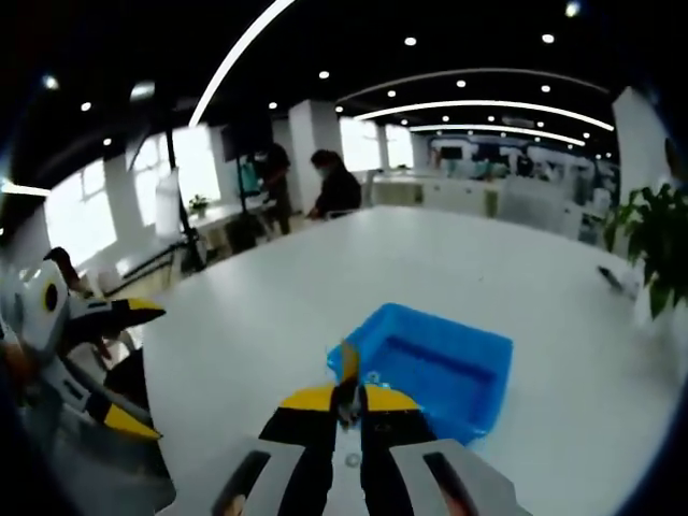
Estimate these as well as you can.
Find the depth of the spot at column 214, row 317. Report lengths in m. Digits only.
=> 0.40
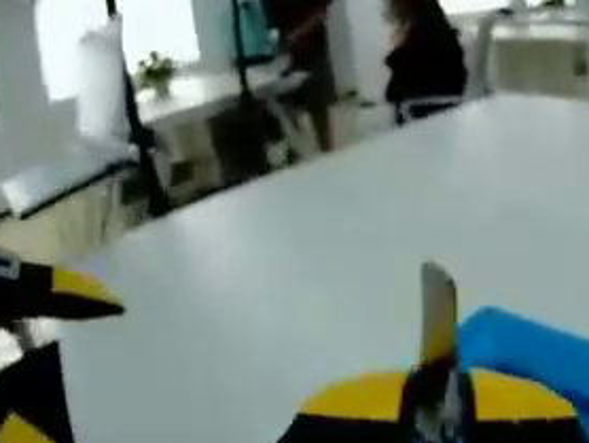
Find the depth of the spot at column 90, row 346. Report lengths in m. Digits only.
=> 0.49
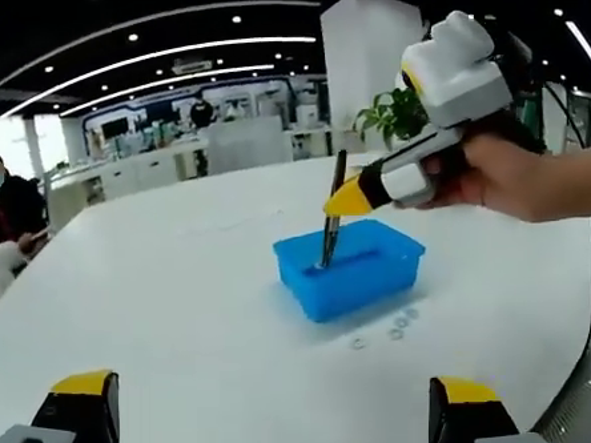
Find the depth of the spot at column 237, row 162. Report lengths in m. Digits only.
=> 1.75
